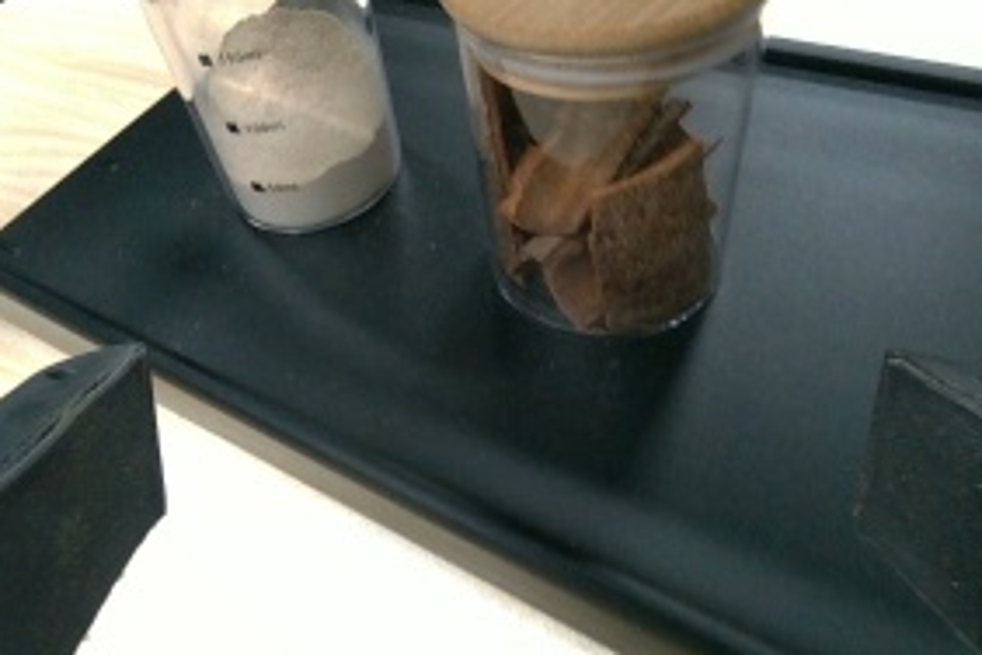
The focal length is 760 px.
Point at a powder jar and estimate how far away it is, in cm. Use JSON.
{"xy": [273, 74], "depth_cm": 19.4}
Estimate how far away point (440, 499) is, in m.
0.169
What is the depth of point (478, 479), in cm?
17.7
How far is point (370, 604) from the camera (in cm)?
17.0
